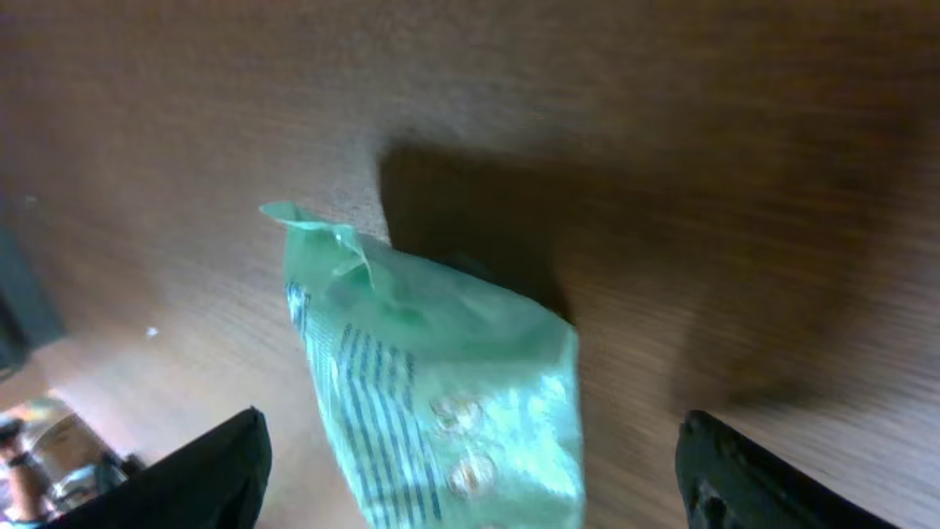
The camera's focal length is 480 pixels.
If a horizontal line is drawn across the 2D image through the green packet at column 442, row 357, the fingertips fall below it.
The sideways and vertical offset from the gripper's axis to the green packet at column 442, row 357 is 0.2 inches to the left and 0.6 inches up.
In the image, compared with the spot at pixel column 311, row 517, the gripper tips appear higher.
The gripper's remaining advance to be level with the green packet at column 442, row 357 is 0.3 inches.
